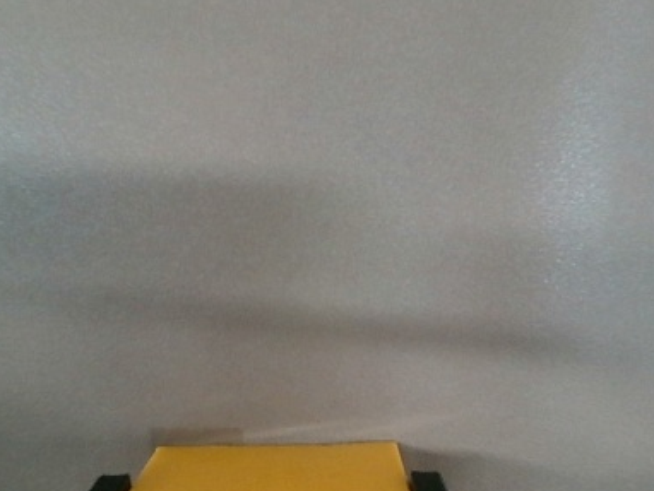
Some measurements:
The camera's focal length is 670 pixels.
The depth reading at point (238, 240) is 0.170 m.
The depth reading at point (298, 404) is 0.174 m.
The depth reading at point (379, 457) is 0.162 m.
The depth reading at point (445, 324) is 0.173 m.
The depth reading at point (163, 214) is 0.168 m.
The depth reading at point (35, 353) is 0.171 m.
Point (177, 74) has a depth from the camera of 0.165 m.
